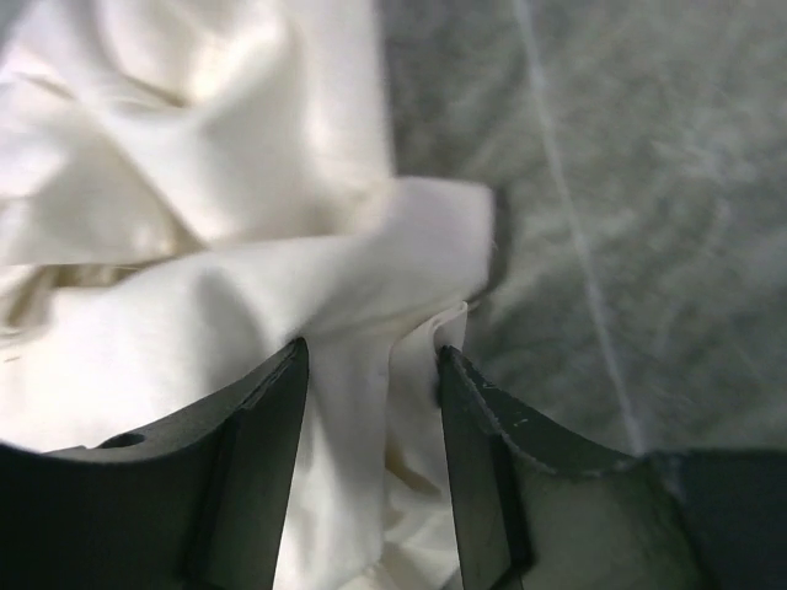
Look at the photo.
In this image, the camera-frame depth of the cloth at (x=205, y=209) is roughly 5 inches.
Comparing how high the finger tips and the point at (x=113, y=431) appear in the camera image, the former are higher.
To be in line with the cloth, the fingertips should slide 2 inches to the left.
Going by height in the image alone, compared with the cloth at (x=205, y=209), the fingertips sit lower.
